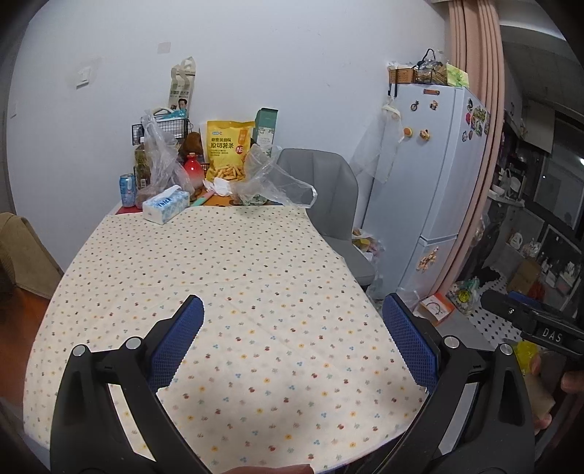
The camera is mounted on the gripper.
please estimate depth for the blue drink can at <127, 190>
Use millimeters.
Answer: 608 millimeters
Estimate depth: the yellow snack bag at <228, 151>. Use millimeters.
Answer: 845 millimeters
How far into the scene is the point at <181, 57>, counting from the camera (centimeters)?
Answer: 72.0 centimeters
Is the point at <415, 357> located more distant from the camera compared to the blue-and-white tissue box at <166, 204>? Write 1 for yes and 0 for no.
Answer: 0
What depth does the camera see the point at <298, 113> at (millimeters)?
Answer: 1066 millimeters
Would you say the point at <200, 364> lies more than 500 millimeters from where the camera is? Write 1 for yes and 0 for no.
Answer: 0
